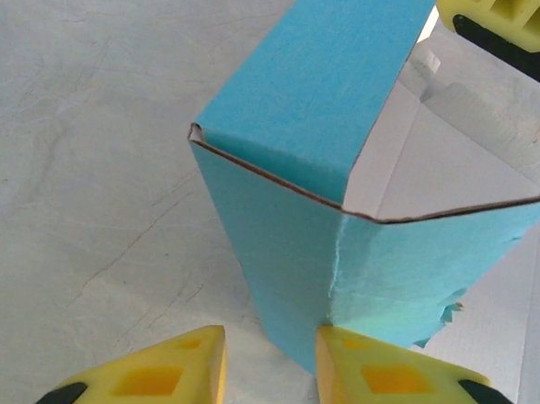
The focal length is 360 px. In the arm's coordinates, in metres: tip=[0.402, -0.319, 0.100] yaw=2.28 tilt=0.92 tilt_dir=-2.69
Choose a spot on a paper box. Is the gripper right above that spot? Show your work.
Paper box: pixel (361, 227)
Going straight down, the gripper lands at: (217, 357)
Error right in the image ≈ -0.001 m
Error up in the image ≈ 0.016 m
Image right, in the arm's axes = (cos(yaw), sin(yaw)) = (cos(2.28), sin(2.28)) = (-0.651, 0.759)
Image up, in the arm's axes = (-sin(yaw), cos(yaw)) = (-0.759, -0.651)
Move = error right * image right + error up * image up = -0.001 * (-0.651, 0.759) + 0.016 * (-0.759, -0.651) = (-0.011, -0.011) m
Goal = tip + move = (0.402, -0.319) + (-0.011, -0.011) = (0.391, -0.330) m
Length of the move = sqrt((-0.011)^2 + (-0.011)^2) = 0.016 m
Lined up (within 0.02 m)? 0.016 < 0.02, so yes
